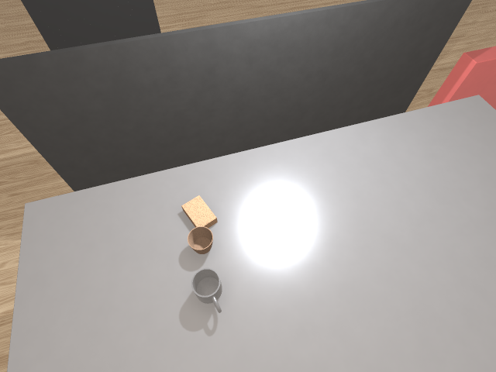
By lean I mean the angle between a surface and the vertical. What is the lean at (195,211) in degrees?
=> 90
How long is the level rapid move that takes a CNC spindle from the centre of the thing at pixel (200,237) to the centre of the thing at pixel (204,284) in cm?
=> 13.3
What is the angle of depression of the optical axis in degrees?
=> 57
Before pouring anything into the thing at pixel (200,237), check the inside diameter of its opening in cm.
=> 6.9
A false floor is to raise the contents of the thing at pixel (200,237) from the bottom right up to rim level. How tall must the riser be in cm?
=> 5.5
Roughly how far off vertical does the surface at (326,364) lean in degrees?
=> 90
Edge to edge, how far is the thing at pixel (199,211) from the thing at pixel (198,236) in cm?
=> 0.9
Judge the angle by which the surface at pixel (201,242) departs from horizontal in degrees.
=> 1
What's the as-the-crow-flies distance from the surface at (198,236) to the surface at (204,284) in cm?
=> 14.5
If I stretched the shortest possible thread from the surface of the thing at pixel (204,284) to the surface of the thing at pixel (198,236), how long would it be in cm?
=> 5.8
